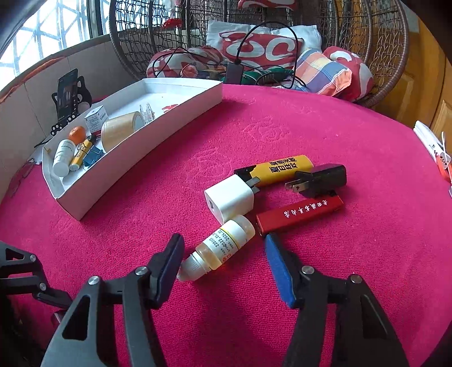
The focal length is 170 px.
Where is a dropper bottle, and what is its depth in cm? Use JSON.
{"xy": [211, 254], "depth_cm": 10.4}
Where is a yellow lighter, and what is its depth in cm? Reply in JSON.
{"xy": [280, 170], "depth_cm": 15.3}
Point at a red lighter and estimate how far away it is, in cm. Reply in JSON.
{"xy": [275, 219], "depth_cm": 12.3}
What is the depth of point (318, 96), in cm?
30.6
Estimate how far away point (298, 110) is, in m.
0.257
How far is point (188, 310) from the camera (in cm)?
9.6
